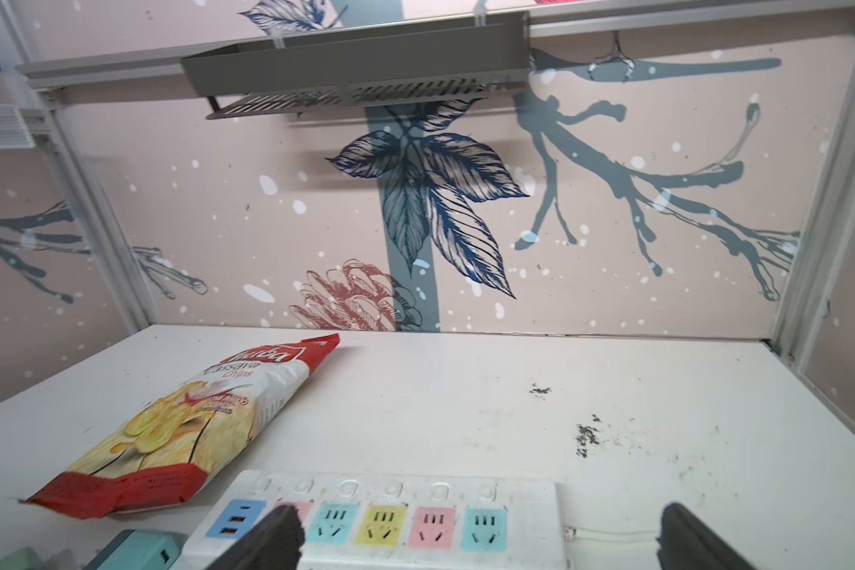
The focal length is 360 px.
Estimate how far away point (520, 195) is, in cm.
57.7
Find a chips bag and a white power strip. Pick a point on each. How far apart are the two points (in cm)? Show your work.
Chips bag: at (152, 464), depth ≈ 34.3 cm
White power strip: at (393, 529), depth ≈ 29.1 cm
Difference across the image ≈ 24.2 cm
Depth difference = 34.3 − 29.1 = 5.2 cm
Total distance = √(difference across the image² + depth difference²) = √(24.2² + 5.2²) = 24.8 cm
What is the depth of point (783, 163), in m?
0.49
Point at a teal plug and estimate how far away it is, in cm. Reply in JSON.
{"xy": [134, 560], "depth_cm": 27.9}
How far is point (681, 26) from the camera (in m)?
0.46
